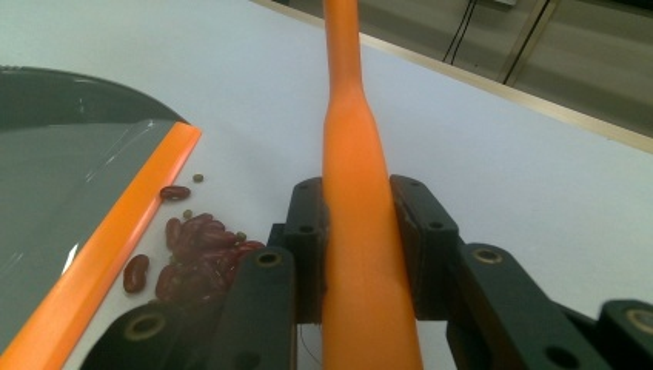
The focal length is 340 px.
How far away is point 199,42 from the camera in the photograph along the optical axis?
0.34 meters

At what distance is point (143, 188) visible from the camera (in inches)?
7.02

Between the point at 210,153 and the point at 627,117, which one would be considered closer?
the point at 210,153

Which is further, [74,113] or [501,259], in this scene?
[74,113]

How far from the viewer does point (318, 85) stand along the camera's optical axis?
30.3 centimetres

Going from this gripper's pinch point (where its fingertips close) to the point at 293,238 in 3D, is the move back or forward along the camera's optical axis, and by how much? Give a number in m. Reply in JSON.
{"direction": "back", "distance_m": 0.037}

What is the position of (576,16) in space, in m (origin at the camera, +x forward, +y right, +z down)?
(1.095, 0.827, -0.553)

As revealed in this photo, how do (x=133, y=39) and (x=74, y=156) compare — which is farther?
(x=133, y=39)

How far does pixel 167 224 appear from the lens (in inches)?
6.44

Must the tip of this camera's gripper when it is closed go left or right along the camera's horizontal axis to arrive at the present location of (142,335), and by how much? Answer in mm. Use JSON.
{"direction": "left", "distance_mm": 39}

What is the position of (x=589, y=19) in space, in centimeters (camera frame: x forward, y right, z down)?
(108.1, 85.7, -53.6)

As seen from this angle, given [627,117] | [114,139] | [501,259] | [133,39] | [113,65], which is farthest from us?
[627,117]

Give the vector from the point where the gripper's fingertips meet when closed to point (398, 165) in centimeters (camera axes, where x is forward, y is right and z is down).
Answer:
(11.7, 4.1, -1.9)

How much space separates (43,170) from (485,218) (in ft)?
0.83

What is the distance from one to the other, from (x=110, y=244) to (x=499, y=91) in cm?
42.3

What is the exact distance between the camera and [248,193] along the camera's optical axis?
18.9 cm

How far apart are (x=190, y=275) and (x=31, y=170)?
0.376 ft

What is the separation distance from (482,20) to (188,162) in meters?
1.34

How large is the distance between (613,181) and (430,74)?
189 mm

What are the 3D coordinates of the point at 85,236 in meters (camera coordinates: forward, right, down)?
(0.153, -0.111, 0.024)

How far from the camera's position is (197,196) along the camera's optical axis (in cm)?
18.2

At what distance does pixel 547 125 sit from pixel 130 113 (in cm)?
35.0

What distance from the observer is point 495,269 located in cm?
6.5

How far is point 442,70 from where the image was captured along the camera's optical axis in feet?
1.40

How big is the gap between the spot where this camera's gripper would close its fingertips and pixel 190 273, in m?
0.08

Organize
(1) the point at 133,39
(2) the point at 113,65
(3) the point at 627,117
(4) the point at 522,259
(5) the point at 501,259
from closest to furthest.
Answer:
1. (5) the point at 501,259
2. (4) the point at 522,259
3. (2) the point at 113,65
4. (1) the point at 133,39
5. (3) the point at 627,117

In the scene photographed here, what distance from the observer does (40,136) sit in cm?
20.0
